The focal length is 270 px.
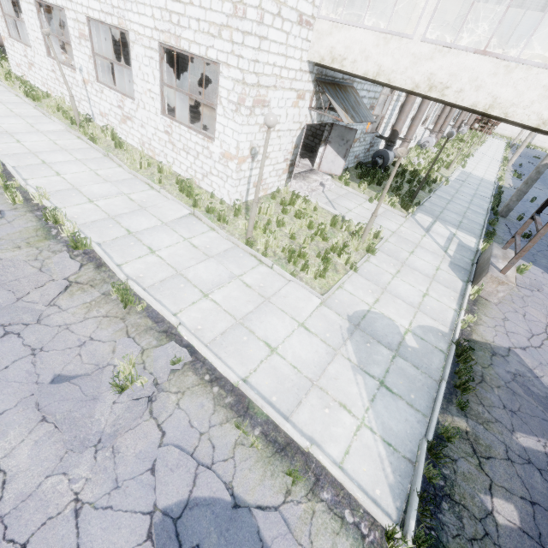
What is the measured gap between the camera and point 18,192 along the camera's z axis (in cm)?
768

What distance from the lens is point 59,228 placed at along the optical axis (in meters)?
6.57

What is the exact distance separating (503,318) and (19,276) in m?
12.3

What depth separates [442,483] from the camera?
4.35m

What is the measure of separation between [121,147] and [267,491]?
507 inches

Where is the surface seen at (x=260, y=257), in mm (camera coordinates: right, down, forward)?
(-370, -466, 7641)

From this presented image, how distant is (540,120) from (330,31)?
6016 mm

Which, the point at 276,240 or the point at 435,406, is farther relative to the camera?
the point at 276,240

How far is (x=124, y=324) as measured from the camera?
5254 millimetres

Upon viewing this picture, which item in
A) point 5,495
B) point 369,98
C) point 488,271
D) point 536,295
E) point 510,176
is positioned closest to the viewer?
point 5,495

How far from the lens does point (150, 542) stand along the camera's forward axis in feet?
10.5

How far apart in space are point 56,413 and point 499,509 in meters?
6.75

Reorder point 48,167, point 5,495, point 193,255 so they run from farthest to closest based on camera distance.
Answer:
1. point 48,167
2. point 193,255
3. point 5,495

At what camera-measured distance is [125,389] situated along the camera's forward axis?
14.3ft

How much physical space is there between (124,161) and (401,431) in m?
12.2

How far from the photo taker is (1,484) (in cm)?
328

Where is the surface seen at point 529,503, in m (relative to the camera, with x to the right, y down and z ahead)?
(4.11, 3.69, 4.41)

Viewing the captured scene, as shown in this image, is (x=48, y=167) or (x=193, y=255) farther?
(x=48, y=167)

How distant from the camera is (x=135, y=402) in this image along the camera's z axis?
14.0 feet

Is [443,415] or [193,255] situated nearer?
[443,415]

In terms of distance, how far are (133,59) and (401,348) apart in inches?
505

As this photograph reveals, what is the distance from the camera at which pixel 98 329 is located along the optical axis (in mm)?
5066

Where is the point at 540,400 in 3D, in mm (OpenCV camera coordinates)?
(5924, 2805, 6086)
